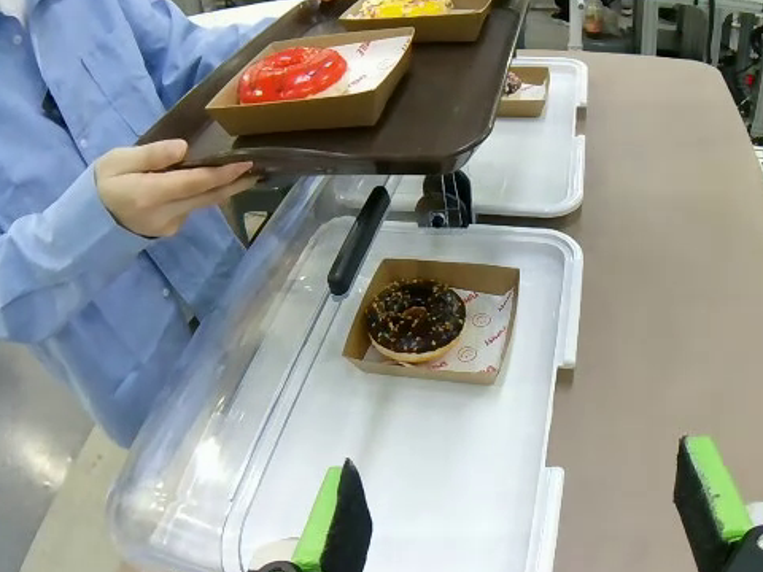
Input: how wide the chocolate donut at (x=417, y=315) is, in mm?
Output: It measures about 93mm.
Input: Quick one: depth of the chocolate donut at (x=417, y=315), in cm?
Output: I'd say 54.3cm.
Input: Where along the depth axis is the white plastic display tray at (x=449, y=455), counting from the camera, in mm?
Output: Maybe 453mm.
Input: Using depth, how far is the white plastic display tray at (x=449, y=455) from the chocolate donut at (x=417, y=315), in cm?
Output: It comes to 14.6cm.
